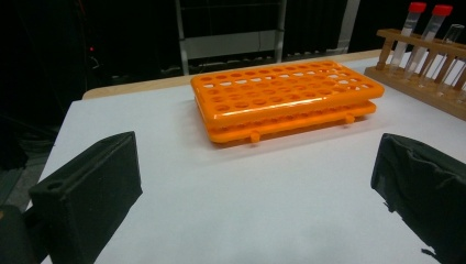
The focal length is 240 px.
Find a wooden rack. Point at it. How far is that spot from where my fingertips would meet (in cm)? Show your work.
Where the fingertips would meet: pixel (253, 148), depth ≈ 11.4 cm
Wooden rack: pixel (445, 102), depth ≈ 35.2 cm
Ahead = object depth - fingertip depth = 35.2 - 11.4 = 23.8 cm
Right of the fingertips ≈ 30.7 cm
Down from the fingertips ≈ -5.2 cm
Total distance = √(ahead² + right² + down²) = √(23.8² + 30.7² + (-5.2)²) = 39.2 cm
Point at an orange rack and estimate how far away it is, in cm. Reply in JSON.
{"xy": [264, 100], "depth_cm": 29.0}
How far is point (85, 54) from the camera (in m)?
1.240
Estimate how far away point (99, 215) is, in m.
0.067
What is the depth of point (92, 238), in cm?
6.5
